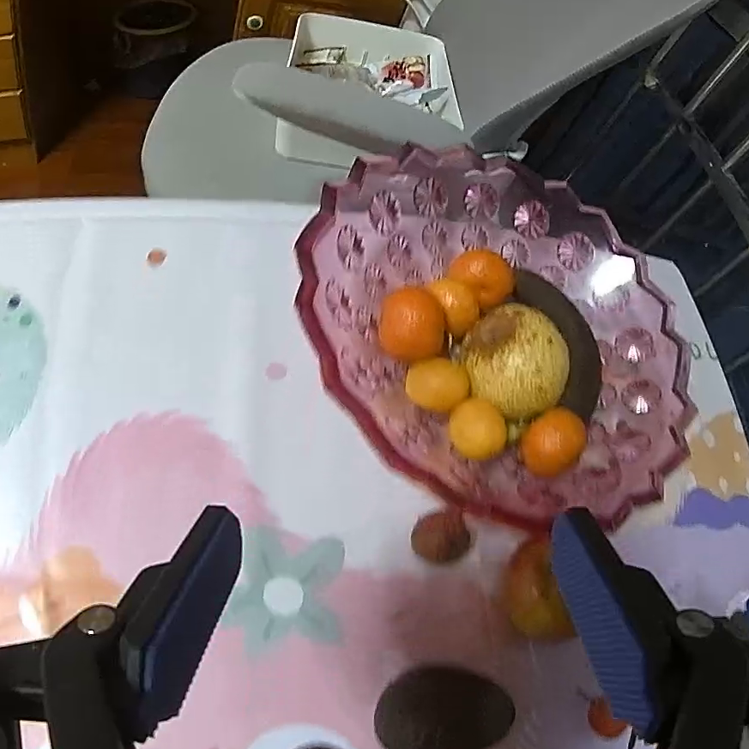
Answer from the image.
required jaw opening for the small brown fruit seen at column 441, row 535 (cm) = 3.3
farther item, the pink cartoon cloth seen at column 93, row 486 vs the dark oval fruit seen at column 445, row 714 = pink cartoon cloth
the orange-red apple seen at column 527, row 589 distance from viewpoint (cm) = 25.4
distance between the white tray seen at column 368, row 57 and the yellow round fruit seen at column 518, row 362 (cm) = 72.9
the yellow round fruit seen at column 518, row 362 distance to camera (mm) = 286
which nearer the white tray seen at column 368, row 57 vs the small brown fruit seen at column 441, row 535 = small brown fruit
